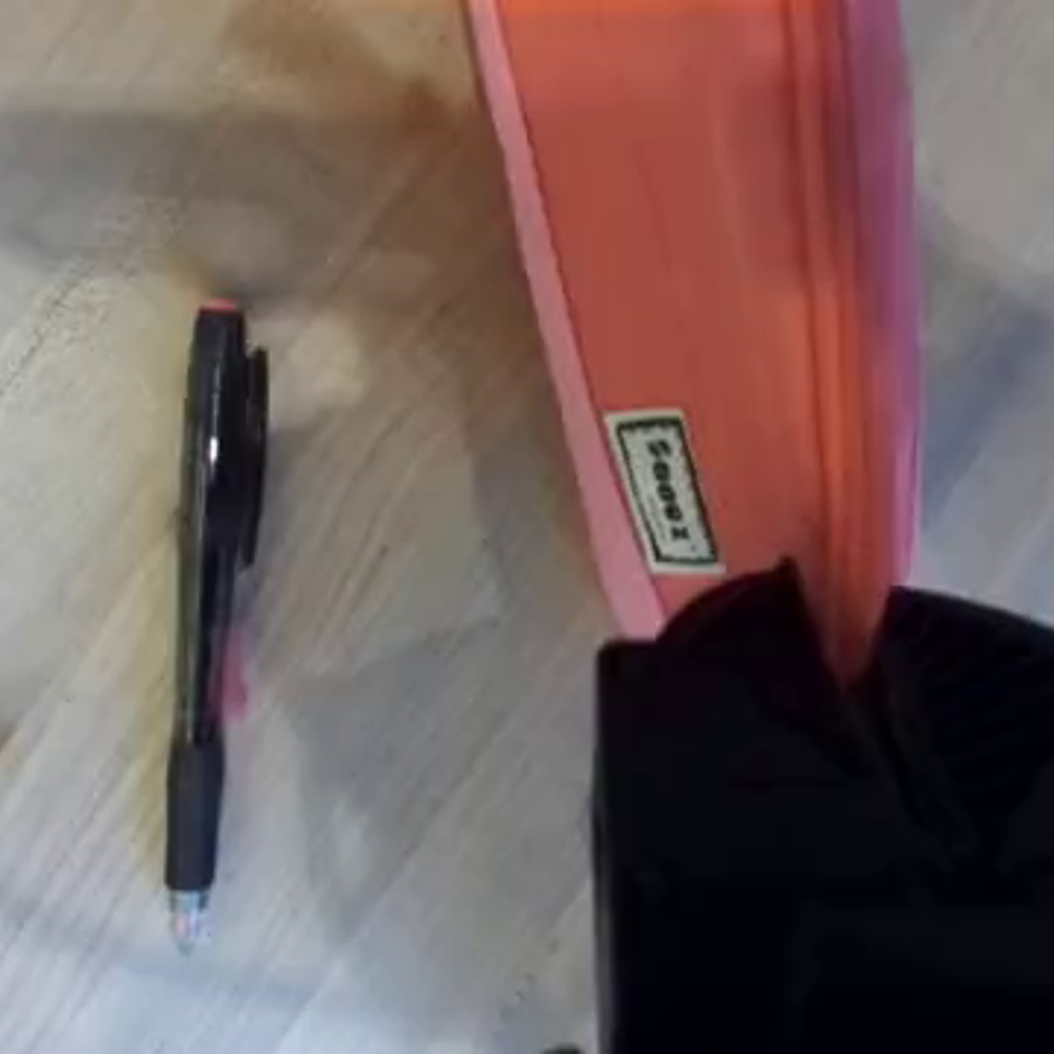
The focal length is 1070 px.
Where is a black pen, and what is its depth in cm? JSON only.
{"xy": [212, 613], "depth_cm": 23.0}
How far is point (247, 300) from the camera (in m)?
0.23
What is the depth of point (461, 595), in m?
0.25
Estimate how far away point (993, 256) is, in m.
0.28
